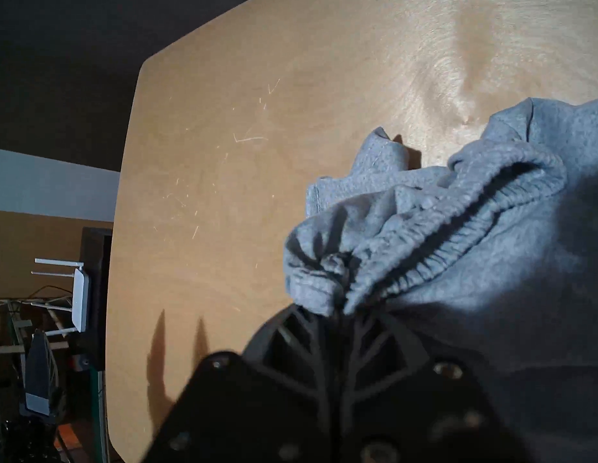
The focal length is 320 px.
> Range to the point at [47, 56]? Use a full sentence.
From the viewpoint of this photo, the point at [47, 56] is 134.0cm away.
> Tell me how far into the scene the point at [59, 224] sits, measured from the camera. Use a full sentence.
The depth of the point at [59, 224] is 113.6cm.
> does the point at [49, 190] sit closer to the lens than the point at [159, 227] does
No
> Give me the depth of the point at [68, 213]. Use a full sentence.
The distance from the camera to the point at [68, 213] comes out to 114.2cm.
> Find the real distance, not the image one, between the point at [49, 190] and the point at [159, 227]. Use a full sentence.
The direct distance between the point at [49, 190] and the point at [159, 227] works out to 104.3cm.
> nearer the camera? the point at [370, 260] or the point at [88, 162]
Use a full sentence.
For the point at [370, 260] versus the point at [88, 162], closer to the camera is the point at [370, 260].
